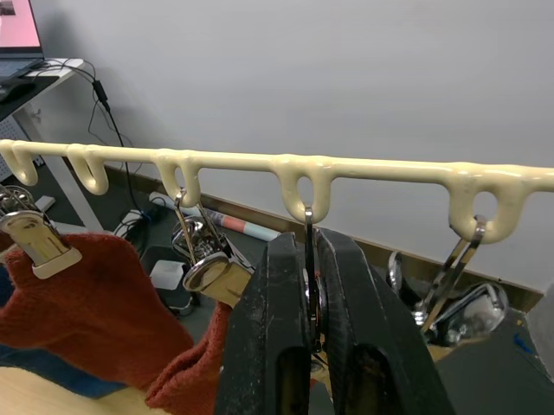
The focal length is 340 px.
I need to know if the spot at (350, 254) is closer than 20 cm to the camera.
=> yes
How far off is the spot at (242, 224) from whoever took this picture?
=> ~122 cm
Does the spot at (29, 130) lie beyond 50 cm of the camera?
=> yes
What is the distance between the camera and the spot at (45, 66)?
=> ~96 cm
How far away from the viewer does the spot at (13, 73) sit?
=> ~92 cm
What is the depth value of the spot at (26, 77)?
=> ~92 cm
